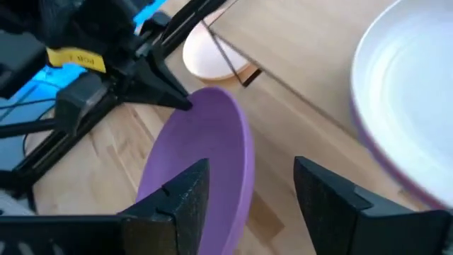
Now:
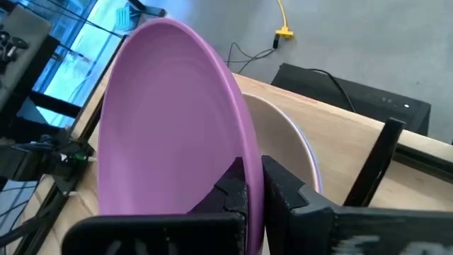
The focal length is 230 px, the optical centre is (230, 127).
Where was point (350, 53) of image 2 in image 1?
hidden
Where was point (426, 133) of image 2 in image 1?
out of view
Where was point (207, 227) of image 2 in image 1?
on the gripper
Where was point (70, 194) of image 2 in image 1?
[121, 101]
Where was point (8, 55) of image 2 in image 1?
out of view
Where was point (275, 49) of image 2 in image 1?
hidden
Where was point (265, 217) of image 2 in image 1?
on the gripper
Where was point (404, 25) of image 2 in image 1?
out of view
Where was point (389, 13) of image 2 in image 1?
out of view
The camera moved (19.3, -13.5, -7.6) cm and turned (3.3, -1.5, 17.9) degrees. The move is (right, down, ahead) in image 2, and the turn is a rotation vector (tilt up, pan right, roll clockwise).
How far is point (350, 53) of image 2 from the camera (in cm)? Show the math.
Same point in image 1: hidden, so can't triangulate
Depth by eye: about 124.0 cm
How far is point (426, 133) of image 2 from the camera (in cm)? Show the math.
Same point in image 1: out of view, so can't triangulate
Depth by eye: about 62.6 cm
